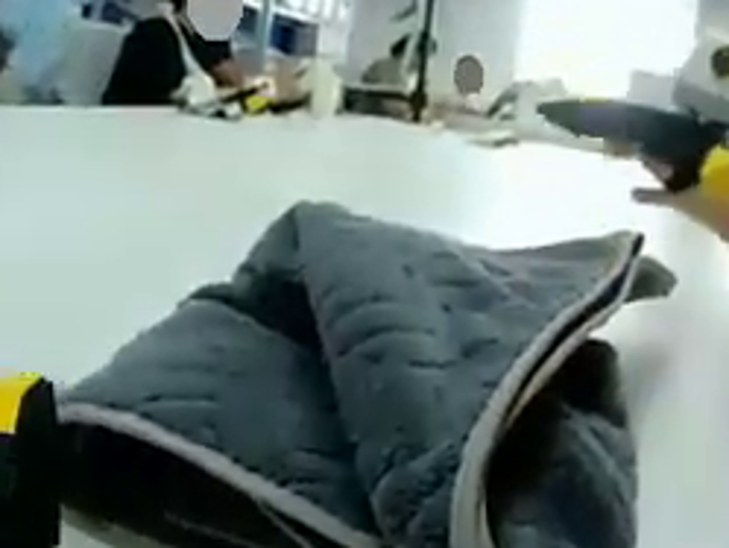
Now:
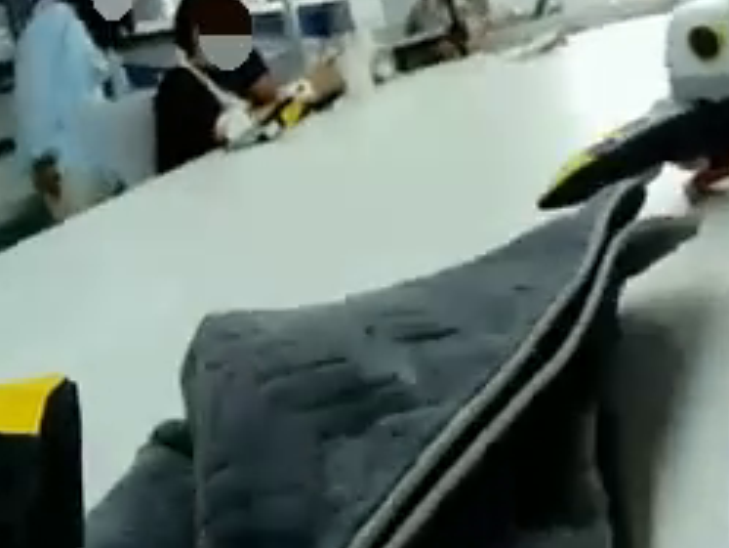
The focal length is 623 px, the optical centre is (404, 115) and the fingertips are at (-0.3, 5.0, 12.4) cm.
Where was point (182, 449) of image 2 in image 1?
[238, 306]
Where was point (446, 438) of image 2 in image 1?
[567, 317]
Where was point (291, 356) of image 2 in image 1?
[411, 243]
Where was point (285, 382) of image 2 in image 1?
[411, 259]
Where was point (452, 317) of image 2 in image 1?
[511, 270]
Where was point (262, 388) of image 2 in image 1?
[394, 257]
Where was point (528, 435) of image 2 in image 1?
[587, 358]
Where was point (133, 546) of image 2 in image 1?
[226, 361]
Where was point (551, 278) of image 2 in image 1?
[590, 265]
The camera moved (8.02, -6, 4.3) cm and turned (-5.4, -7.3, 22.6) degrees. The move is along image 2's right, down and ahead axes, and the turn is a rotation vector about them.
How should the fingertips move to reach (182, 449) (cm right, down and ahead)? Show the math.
Match in image 1: (238, 306)
Lens distortion: too large to triangulate
Depth ≈ 20.6 cm
Right of the camera ≈ -8.6 cm
Down from the camera ≈ 13.0 cm
From the fingertips = (right, down, depth) - fingertips = (-8.6, 13.0, 20.6) - (-0.3, 5.0, 12.4) = (-8.3, 8.0, 8.2) cm
Would the fingertips close on that exact spot? no
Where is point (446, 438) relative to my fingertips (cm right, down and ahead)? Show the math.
Match in image 1: (567, 317)
Lens distortion: too large to triangulate
Depth ≈ 13.4 cm
Right of the camera ≈ 1.0 cm
Down from the camera ≈ 7.7 cm
From the fingertips = (right, down, depth) - fingertips = (1.0, 7.7, 13.4) - (-0.3, 5.0, 12.4) = (1.3, 2.7, 1.0) cm
Would the fingertips close on that exact spot? no
